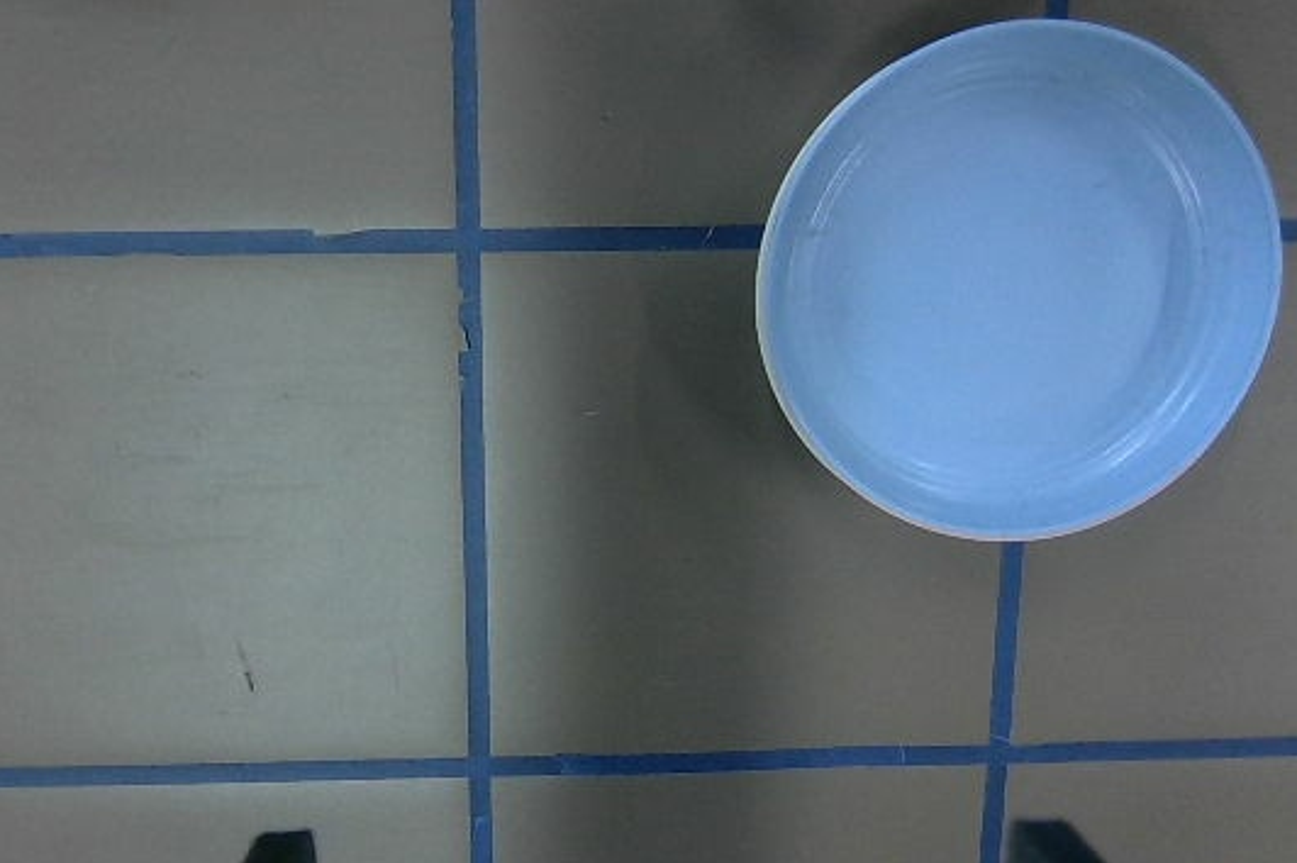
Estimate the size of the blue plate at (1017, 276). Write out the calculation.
Physical span ≈ 20.6 cm
Edges: (853, 487), (1188, 69)
Span in pixels = sqrt((1188 - 853)^2 + (487 - 69)^2) = 536 px
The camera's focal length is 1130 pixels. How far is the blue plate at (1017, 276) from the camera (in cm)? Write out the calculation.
Distance = focal length * physical span / span in pixels = 1130 * 20.6 / 536 = 43.4 cm
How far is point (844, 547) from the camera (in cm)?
50.7
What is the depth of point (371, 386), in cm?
48.5
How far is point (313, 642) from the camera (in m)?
0.508
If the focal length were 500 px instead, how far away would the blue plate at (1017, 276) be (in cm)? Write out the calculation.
Distance = focal length * physical span / span in pixels = 500 * 20.6 / 536 = 19.2 cm
